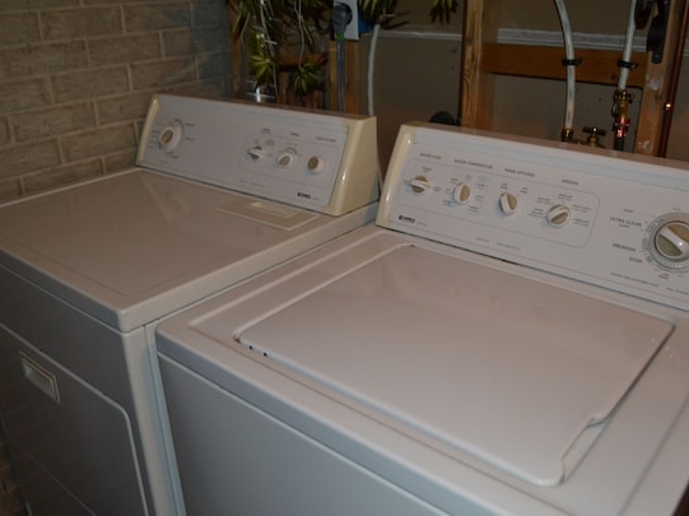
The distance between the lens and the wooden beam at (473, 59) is 1.60 m.
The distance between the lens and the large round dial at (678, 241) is 1.17 m.
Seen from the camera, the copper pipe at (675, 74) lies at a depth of 1.41 m.
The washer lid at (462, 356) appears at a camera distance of 1.10 m.
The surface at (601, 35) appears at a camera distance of 1.50 m.
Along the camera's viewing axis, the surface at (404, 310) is 1.19 m out.
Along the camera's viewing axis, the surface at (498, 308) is 1.20 m out.
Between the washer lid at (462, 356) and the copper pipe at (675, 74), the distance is 0.63 m.
